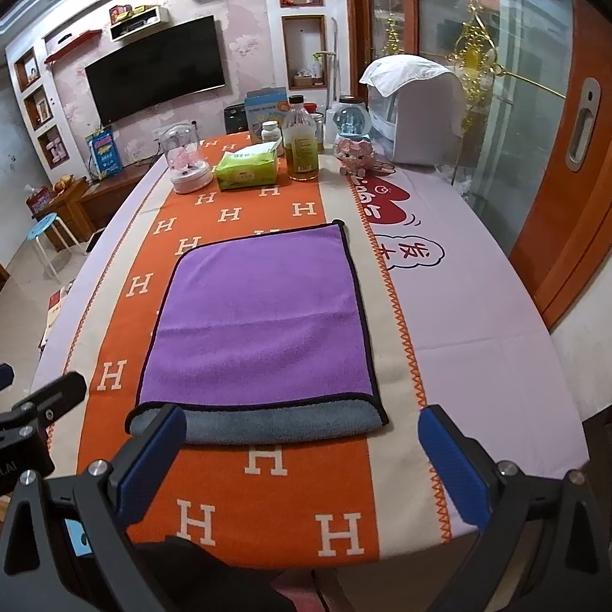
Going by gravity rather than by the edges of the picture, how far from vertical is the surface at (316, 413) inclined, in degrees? 83
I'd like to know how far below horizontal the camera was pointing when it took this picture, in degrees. 51
